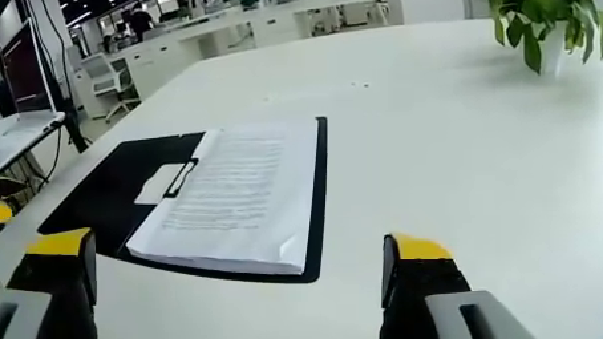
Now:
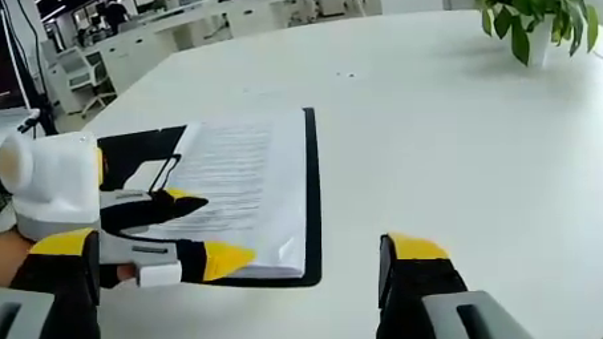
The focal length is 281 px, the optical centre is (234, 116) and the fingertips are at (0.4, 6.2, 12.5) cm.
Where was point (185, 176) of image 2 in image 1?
[200, 178]
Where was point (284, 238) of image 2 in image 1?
[286, 237]
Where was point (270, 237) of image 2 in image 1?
[273, 235]
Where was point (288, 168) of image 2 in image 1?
[297, 172]
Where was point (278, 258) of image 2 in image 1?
[278, 255]
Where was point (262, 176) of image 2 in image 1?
[272, 179]
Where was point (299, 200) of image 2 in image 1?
[305, 202]
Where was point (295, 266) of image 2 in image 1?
[295, 263]
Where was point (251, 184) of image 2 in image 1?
[261, 187]
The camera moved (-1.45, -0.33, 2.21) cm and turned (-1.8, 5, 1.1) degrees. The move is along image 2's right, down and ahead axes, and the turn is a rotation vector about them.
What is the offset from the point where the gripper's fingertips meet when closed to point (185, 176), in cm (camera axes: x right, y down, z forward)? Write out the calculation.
Same point in image 1: (200, 178)
Lens distortion: small
Without the rotation = (200, 178) rotated by (1.8, -5, -1.1) degrees = (176, 170)
Shift in x = 176 - 185 = -9 px, too small to triangulate
Estimated depth: about 38.4 cm
Right of the camera: about -6.9 cm
Down from the camera: about 8.4 cm
From the fingertips = (right, down, depth) - fingertips = (-6.9, 8.4, 38.4) - (0.4, 6.2, 12.5) = (-7.3, 2.2, 25.9) cm
Between the fingers? no
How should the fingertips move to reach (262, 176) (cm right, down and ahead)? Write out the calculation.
Same point in image 1: (272, 179)
Lens distortion: too large to triangulate
Estimated depth: about 34.3 cm
Right of the camera = (x - centre x) * depth / focal length = (262 - 234) * 34.3 / 281 = 3.4 cm
Down from the camera = (y - centre y) * depth / focal length = (176 - 116) * 34.3 / 281 = 7.3 cm
From the fingertips = (right, down, depth) - fingertips = (3.4, 7.3, 34.3) - (0.4, 6.2, 12.5) = (3.0, 1.1, 21.8) cm
Between the fingers? no
